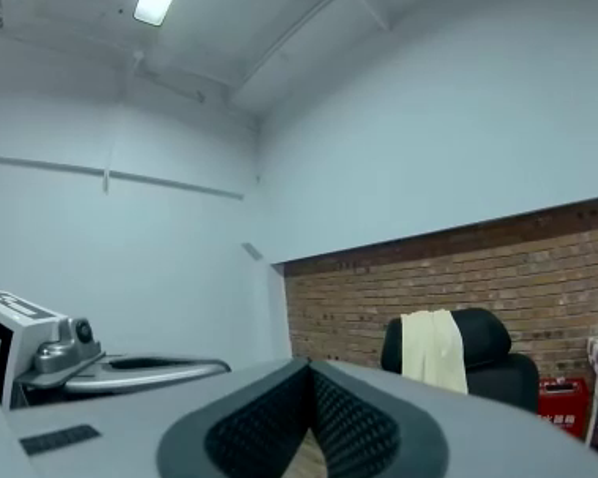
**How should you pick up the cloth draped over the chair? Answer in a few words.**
Pinch a fold and lift gently.

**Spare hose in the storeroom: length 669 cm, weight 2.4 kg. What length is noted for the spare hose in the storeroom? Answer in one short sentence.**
The spare hose is noted as 669 cm long.

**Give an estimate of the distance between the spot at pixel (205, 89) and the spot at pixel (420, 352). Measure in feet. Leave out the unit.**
8.7

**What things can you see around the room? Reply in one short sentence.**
I can see a black chair with a cloth over it, a red box, a brick wall, white walls, a ceiling light and some grey and silver equipment.

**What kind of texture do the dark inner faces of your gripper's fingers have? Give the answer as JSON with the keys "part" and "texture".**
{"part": "inner faces of gripper fingers", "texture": "small raised grid-like pattern"}

